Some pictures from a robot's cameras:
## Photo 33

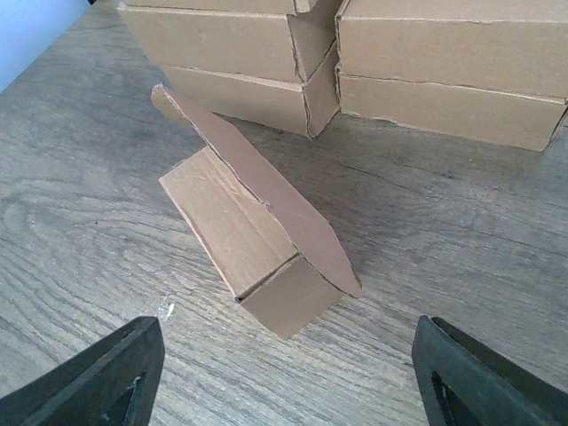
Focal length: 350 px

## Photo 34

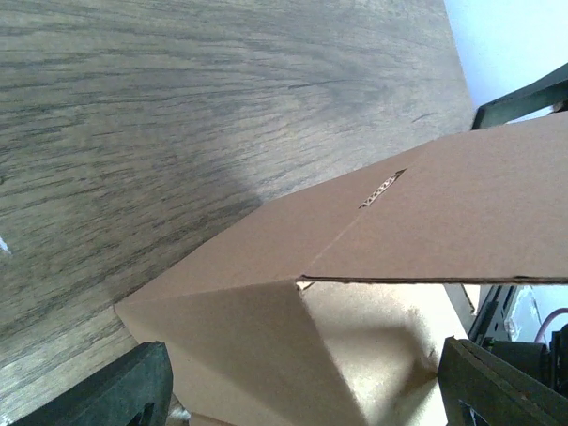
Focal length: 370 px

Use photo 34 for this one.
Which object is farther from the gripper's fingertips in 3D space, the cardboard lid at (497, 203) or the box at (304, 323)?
The cardboard lid.
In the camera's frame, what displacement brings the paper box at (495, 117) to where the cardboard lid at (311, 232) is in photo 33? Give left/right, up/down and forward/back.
0.159m to the left, 0.086m down and 0.123m back.
